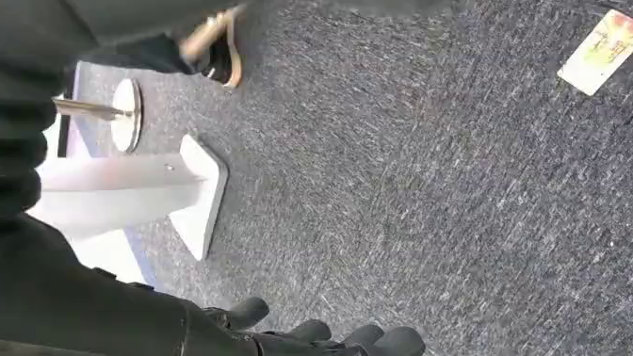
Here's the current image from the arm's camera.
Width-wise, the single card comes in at 6.3 centimeters.
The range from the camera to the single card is 55.6 centimeters.
